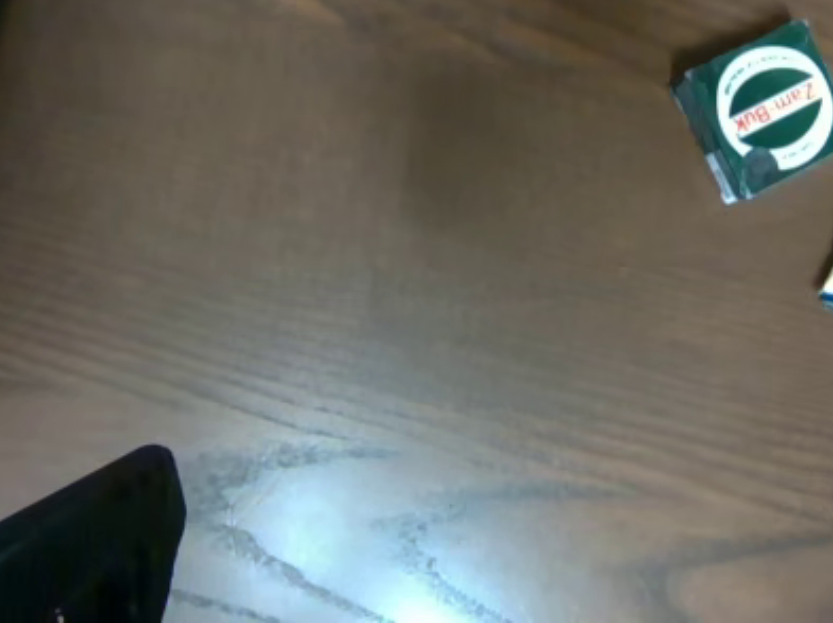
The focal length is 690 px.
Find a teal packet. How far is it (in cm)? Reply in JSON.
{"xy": [761, 102], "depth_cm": 30.5}
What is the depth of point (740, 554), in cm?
31.8
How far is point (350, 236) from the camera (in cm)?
30.3
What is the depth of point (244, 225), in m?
0.297
